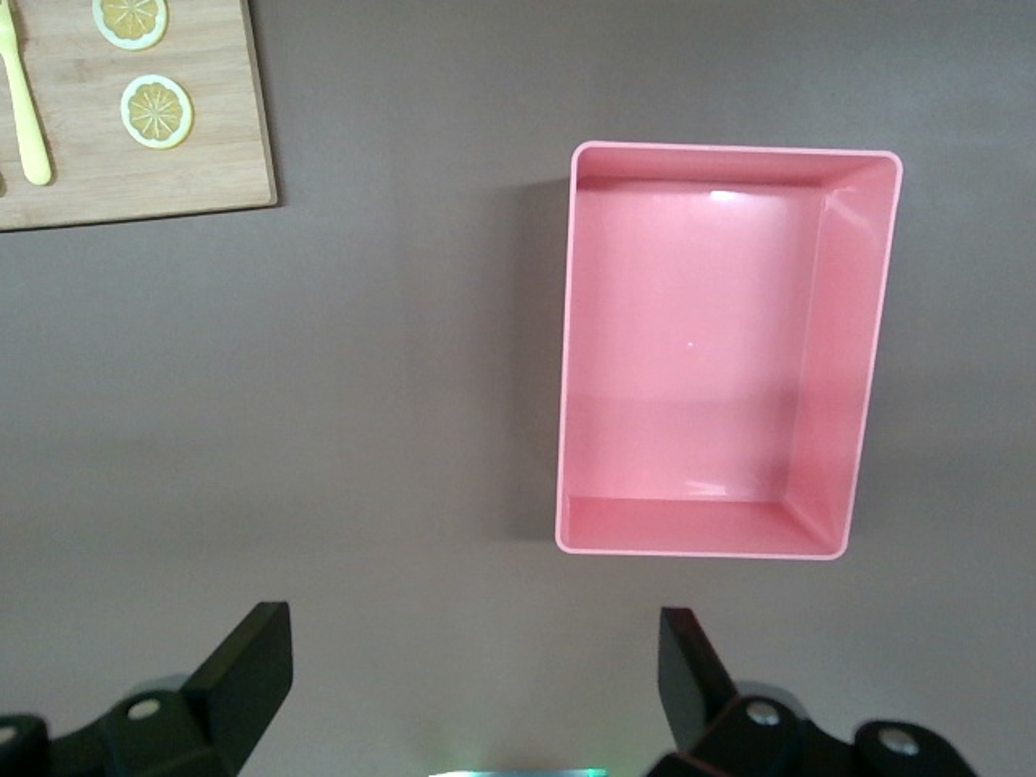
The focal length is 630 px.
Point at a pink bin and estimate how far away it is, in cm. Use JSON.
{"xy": [729, 267], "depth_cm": 56.5}
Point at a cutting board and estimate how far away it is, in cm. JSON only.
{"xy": [109, 178], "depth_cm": 53.9}
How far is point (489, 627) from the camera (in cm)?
64.0
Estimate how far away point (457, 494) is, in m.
0.611
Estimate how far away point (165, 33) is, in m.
0.514
